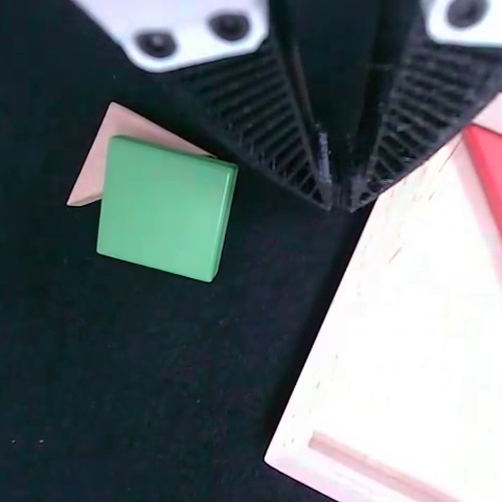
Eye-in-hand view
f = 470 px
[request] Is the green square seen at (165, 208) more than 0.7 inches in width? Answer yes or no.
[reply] yes
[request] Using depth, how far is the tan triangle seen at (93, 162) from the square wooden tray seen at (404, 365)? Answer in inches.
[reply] 4.3 inches
